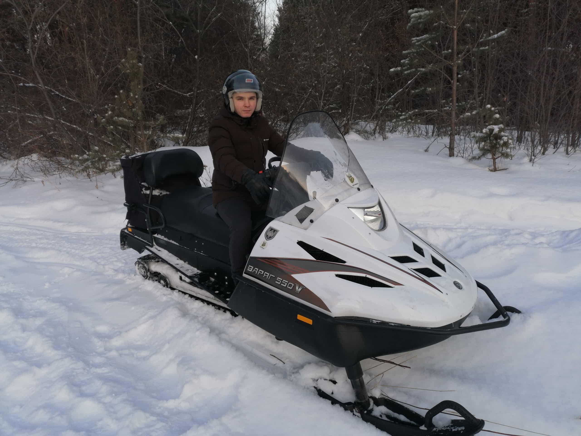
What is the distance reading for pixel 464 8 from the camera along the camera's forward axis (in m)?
9.24

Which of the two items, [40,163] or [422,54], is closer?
[40,163]

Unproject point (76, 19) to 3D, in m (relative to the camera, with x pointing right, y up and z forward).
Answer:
(-4.28, 3.96, 7.48)

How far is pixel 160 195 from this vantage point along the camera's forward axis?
320cm

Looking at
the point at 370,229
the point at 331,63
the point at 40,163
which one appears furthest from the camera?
the point at 331,63

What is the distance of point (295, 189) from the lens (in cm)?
215

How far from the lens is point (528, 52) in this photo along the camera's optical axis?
764 centimetres

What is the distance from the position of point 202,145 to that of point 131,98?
13.5 ft

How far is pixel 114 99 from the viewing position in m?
7.60

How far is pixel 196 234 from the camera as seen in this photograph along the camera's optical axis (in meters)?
2.85

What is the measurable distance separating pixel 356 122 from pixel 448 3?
4040mm

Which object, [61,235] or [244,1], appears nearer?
[61,235]

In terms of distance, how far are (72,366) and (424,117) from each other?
30.3ft

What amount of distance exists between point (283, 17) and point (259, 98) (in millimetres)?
9106

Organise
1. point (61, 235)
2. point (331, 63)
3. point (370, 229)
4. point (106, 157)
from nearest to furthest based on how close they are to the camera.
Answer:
point (370, 229)
point (61, 235)
point (106, 157)
point (331, 63)

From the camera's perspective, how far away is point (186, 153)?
328cm

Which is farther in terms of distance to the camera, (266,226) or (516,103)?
(516,103)

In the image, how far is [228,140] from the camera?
253 centimetres

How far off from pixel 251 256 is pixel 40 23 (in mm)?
7991

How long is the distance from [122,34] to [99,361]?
796 centimetres

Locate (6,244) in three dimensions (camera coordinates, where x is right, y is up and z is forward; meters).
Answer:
(-3.26, -0.30, 4.29)

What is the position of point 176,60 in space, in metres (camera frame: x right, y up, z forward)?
(-3.24, 4.49, 10.66)

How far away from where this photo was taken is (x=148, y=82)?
868 cm
